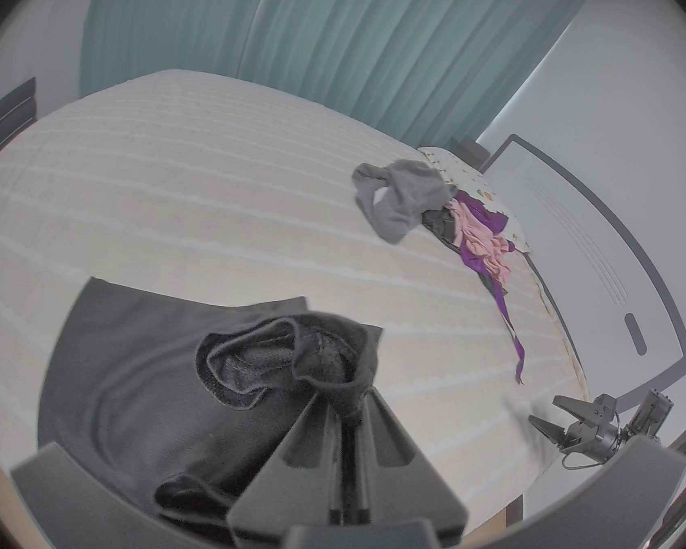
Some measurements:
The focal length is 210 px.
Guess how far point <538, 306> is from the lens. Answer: about 57.3 centimetres
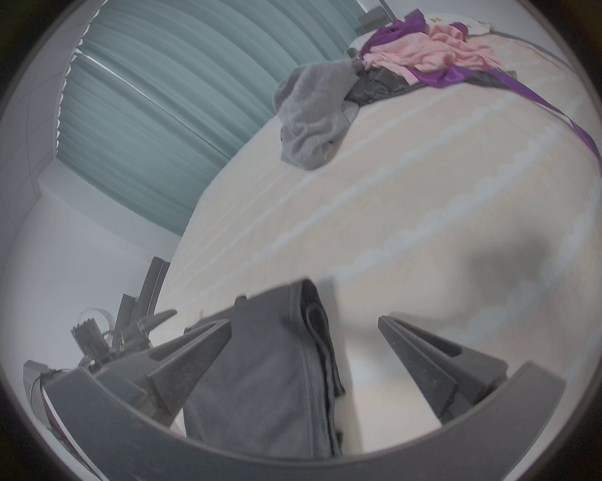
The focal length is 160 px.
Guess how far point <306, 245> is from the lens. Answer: about 17.4 centimetres
